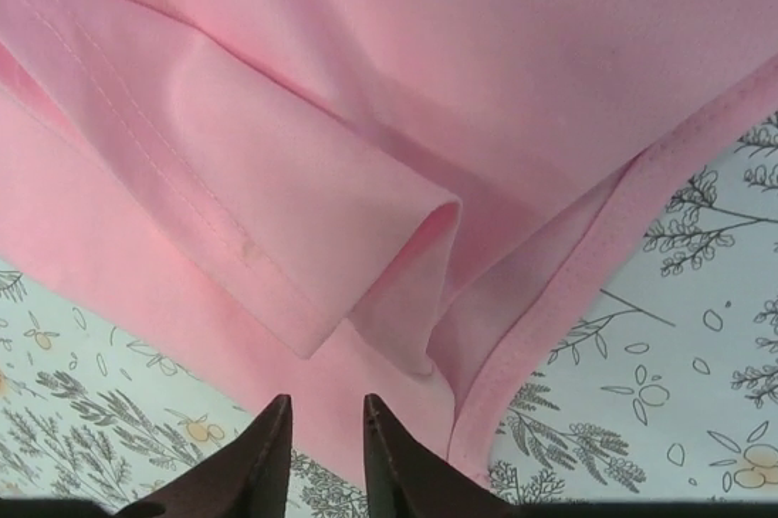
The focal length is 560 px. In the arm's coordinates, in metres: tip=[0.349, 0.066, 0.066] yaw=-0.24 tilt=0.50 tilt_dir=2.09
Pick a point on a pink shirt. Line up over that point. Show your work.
Pink shirt: pixel (338, 195)
Spot straight below the gripper: (384, 318)
Offset right in the picture ≈ -0.004 m
Offset up in the picture ≈ 0.053 m
Picture right, in the arm's axes = (cos(yaw), sin(yaw)) = (cos(-0.24), sin(-0.24)) = (0.971, -0.238)
Picture up, in the arm's axes = (-sin(yaw), cos(yaw)) = (0.238, 0.971)
Move = offset right * picture right + offset up * picture up = -0.004 * (0.971, -0.238) + 0.053 * (0.238, 0.971) = (0.009, 0.052) m
Goal = tip + move = (0.349, 0.066) + (0.009, 0.052) = (0.358, 0.118) m
Length of the move = sqrt(0.009^2 + 0.052^2) = 0.053 m
Lined up before the move (within 0.02 m)? 0.053 >= 0.02, so no
